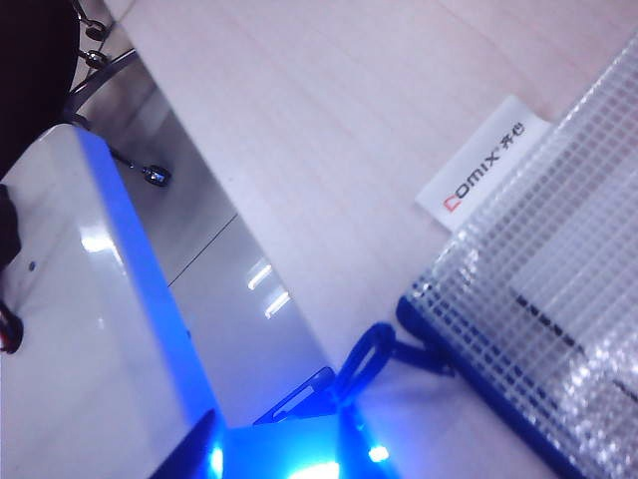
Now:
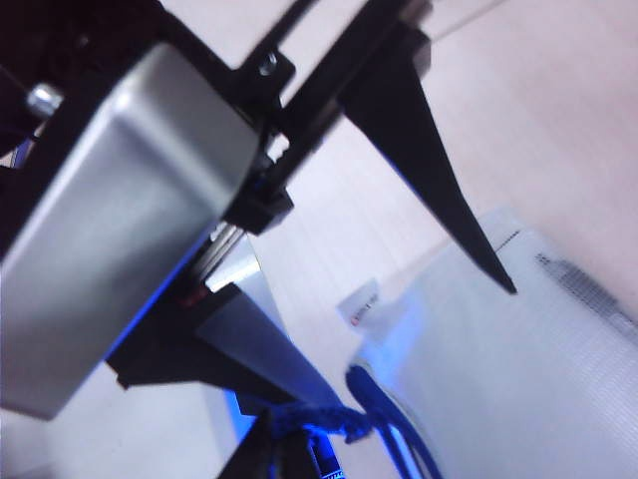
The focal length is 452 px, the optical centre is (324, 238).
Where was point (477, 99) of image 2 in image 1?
out of view
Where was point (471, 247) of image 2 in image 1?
moved
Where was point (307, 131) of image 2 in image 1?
moved
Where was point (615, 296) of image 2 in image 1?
out of view
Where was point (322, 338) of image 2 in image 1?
[333, 257]
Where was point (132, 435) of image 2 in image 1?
out of view
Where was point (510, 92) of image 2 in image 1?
out of view
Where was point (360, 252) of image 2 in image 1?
[374, 46]
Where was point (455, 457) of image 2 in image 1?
out of view
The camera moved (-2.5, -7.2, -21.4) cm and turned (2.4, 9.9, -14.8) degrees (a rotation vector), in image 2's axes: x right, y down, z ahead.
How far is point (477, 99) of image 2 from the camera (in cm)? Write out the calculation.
Same point in image 1: out of view, so can't triangulate
Estimated depth ≈ 39.5 cm
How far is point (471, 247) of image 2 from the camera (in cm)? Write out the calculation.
Same point in image 1: it moved, so can't triangulate
Estimated depth ≈ 14.4 cm
